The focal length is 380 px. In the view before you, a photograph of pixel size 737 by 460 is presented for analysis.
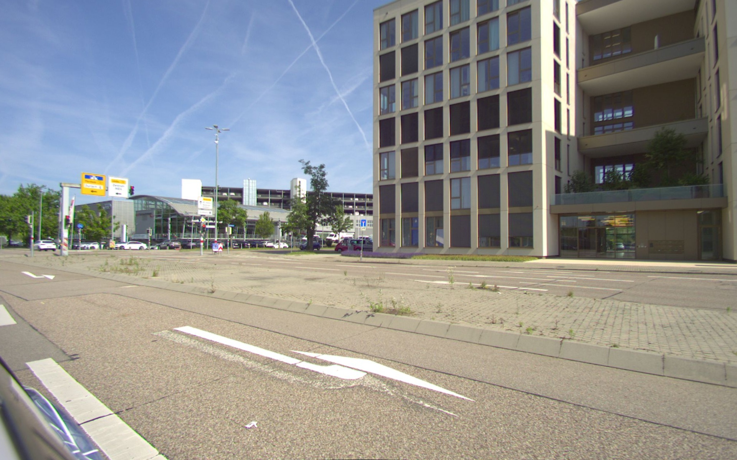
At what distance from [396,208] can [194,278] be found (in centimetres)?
2902

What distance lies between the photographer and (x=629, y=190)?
3065 cm

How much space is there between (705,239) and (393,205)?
84.4ft

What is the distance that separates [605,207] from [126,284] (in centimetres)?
3304

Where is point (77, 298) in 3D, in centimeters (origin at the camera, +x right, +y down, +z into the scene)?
(-714, 169, 958)

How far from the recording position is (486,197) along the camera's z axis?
3487 centimetres

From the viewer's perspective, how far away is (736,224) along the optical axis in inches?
991

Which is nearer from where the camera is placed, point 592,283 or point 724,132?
point 592,283

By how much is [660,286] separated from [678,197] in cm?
2334

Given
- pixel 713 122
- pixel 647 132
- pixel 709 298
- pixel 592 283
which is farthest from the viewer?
pixel 647 132

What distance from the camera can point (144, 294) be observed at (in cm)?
1007

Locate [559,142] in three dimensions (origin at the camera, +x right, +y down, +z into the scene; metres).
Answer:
(18.68, -7.94, 36.31)

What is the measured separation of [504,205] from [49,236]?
8018cm

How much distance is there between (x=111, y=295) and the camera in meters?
10.0

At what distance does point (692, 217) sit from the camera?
29549 mm

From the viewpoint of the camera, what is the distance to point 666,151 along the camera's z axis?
3038cm

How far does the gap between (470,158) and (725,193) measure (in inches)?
726

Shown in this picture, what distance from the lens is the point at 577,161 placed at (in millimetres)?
40430

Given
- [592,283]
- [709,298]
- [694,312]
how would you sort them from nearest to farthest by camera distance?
[694,312], [709,298], [592,283]

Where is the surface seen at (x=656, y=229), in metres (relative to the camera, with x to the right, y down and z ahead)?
(23.62, 0.01, 30.77)

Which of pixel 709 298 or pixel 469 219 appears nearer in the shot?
pixel 709 298

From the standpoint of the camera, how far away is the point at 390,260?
116ft

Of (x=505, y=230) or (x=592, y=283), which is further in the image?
(x=505, y=230)
